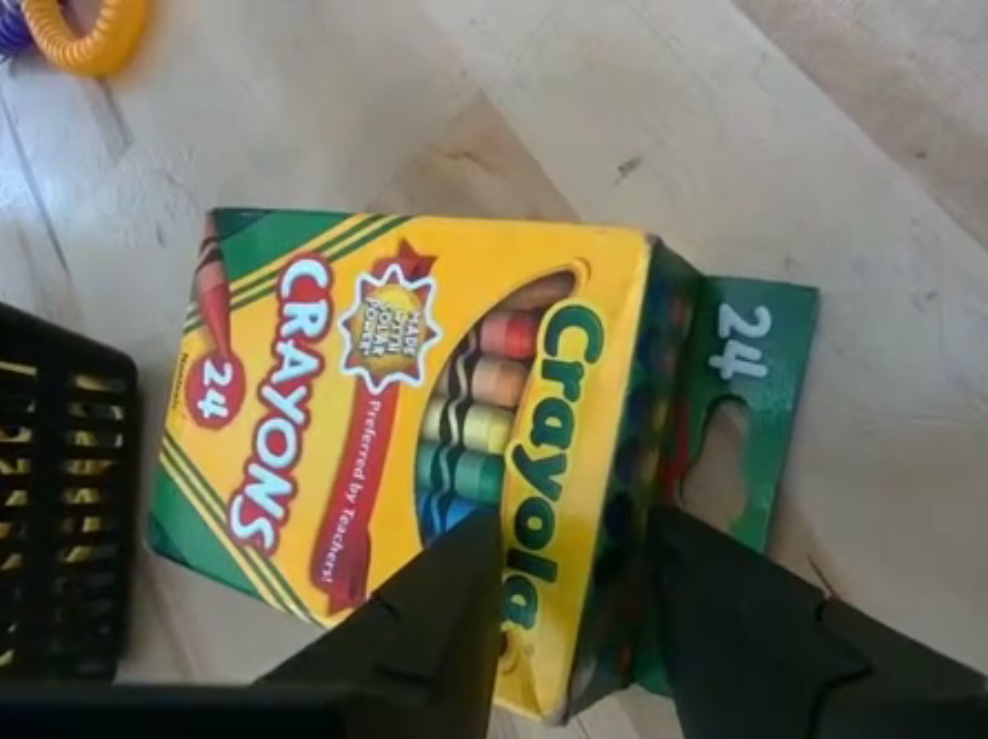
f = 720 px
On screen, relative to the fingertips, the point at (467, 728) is lower.
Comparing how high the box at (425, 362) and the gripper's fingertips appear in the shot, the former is higher.
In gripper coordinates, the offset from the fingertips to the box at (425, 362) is 2.4 centimeters left, 2.3 centimeters up and 1.2 centimeters forward.
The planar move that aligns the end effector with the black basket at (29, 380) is 12.3 centimeters left and 0.4 centimeters up.
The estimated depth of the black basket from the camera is 16.7 centimeters.
